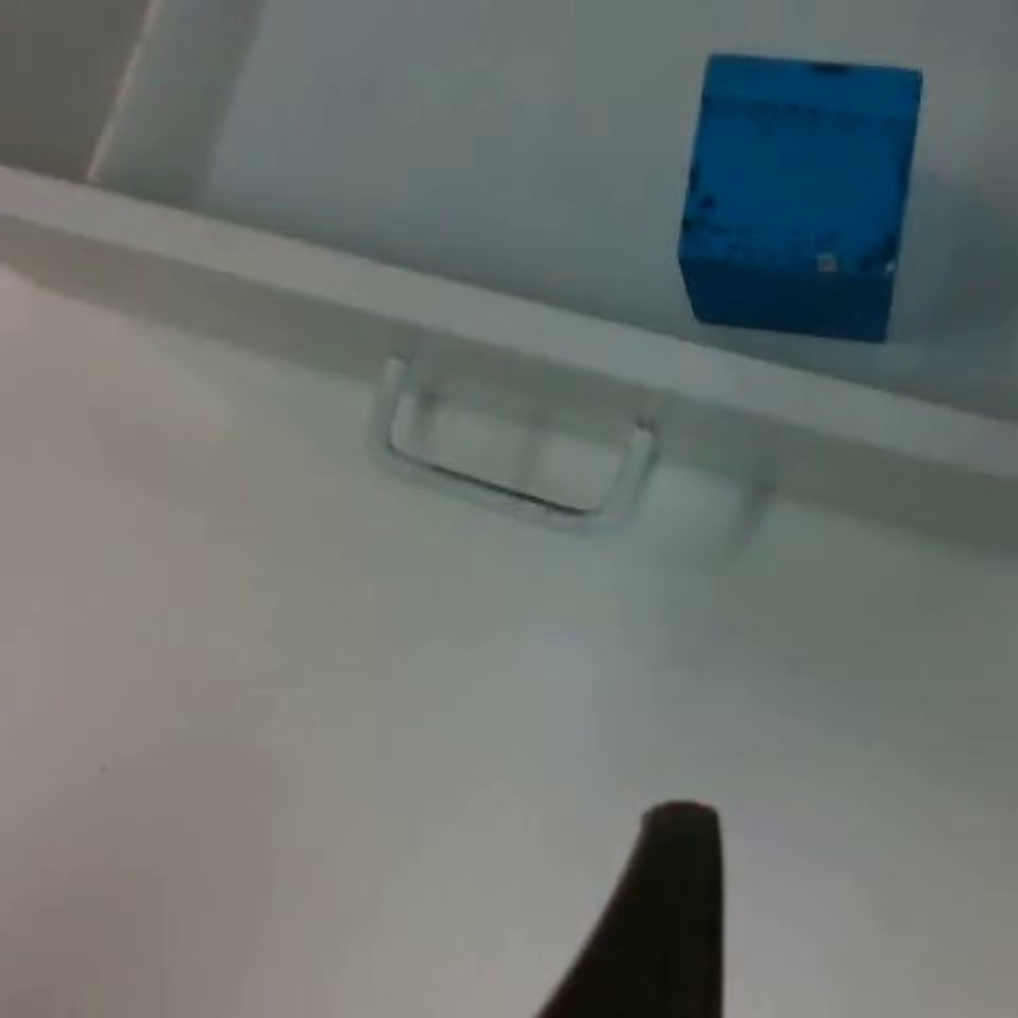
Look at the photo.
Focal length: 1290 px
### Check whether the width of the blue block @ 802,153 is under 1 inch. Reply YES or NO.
NO.

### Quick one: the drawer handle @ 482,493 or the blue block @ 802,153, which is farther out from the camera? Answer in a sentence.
Of the two, the blue block @ 802,153 and the drawer handle @ 482,493, the farther is the drawer handle.

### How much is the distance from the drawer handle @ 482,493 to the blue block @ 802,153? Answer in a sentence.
The actual distance between the drawer handle @ 482,493 and the blue block @ 802,153 is close to 12.4 centimeters.

